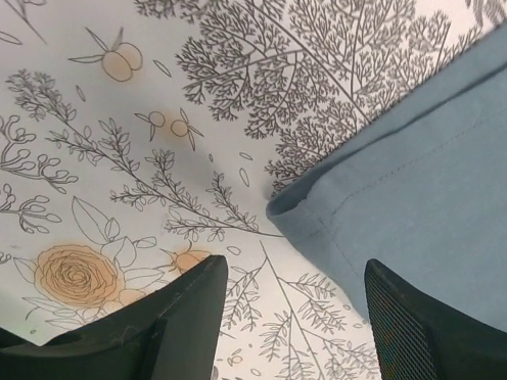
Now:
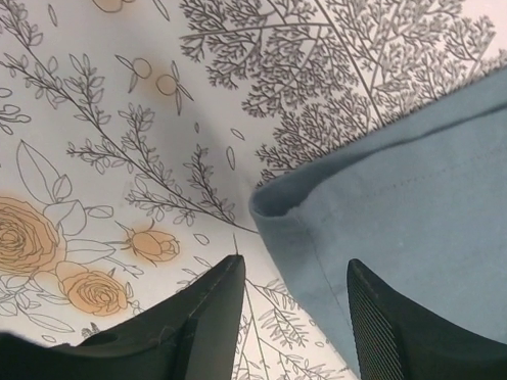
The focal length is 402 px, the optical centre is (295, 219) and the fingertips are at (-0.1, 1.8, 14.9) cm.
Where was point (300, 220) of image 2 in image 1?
[315, 217]
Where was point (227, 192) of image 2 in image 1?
[247, 206]
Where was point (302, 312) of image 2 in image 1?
[335, 299]
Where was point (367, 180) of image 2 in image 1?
[366, 172]
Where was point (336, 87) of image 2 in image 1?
[321, 99]
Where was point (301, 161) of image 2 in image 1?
[304, 168]
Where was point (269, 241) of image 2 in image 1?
[293, 240]
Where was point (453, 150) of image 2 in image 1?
[438, 131]
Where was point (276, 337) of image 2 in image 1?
[317, 325]
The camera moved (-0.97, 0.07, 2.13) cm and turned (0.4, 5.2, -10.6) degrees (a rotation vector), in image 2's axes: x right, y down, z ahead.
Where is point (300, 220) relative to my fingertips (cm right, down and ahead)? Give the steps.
In image 1: (315, 217)
Lens distortion: small
Without the rotation = (315, 217) rotated by (-0.4, -5.2, 10.6) degrees = (278, 220)
Shift in x = 278 − 300 = -22 px
Pixels from centre = 278 − 295 = -17 px
Depth = (focal length × move right − pixels from centre × move ahead) / shift = (402 × (-0.97) − (-17) × 2.13) / (-22) = (-389.94 − (-36.21)) / (-22) = -353.73 / (-22) = 16.1 cm
Right of the camera = (x − centre x) × depth / focal length = (300 − 295) × 16.1 / 402 = 0.2 cm
Down from the camera = (y − centre y) × depth / focal length = (220 − 219) × 16.1 / 402 = 0.0 cm
Offset = (right, down, depth) − fingertips = (0.2, 0.0, 16.1) − (-0.1, 1.8, 14.9) = (0.3, -1.8, 1.2) cm
Between the fingers? no
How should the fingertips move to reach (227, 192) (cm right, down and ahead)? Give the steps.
In image 1: (247, 206)
Lens distortion: small
Without the rotation = (247, 206) rotated by (-0.4, -5.2, 10.6) degrees = (213, 196)
Shift in x = 213 − 227 = -14 px
Pixels from centre = 213 − 295 = -82 px
Depth = (focal length × move right − pixels from centre × move ahead) / shift = (402 × (-0.97) − (-82) × 2.13) / (-14) = (-389.94 − (-174.66)) / (-14) = -215.28 / (-14) = 15.4 cm
Right of the camera = (x − centre x) × depth / focal length = (227 − 295) × 15.4 / 402 = -2.6 cm
Down from the camera = (y − centre y) × depth / focal length = (192 − 219) × 15.4 / 402 = -1.0 cm
Offset = (right, down, depth) − fingertips = (-2.6, -1.0, 15.4) − (-0.1, 1.8, 14.9) = (-2.5, -2.8, 0.5) cm
Between the fingers? no
